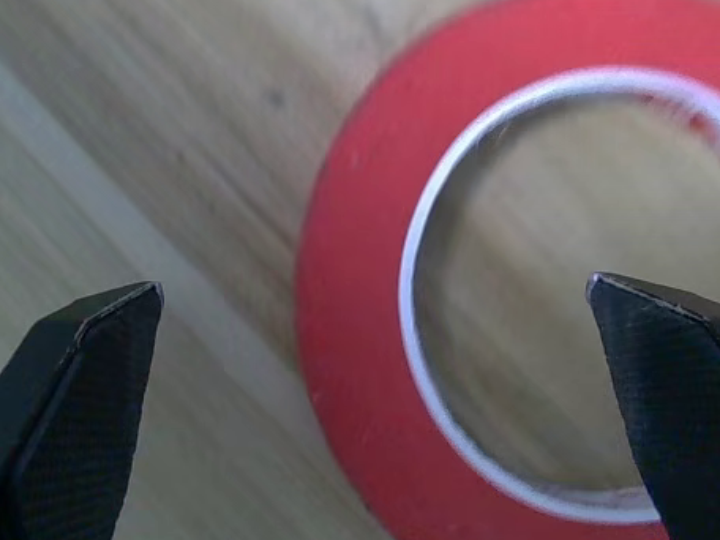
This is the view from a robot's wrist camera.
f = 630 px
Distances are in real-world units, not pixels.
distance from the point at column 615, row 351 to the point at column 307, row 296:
5.5 centimetres
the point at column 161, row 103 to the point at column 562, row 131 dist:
8.2 centimetres
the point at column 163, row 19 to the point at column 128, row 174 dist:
3.4 centimetres
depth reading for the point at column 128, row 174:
12.7 centimetres
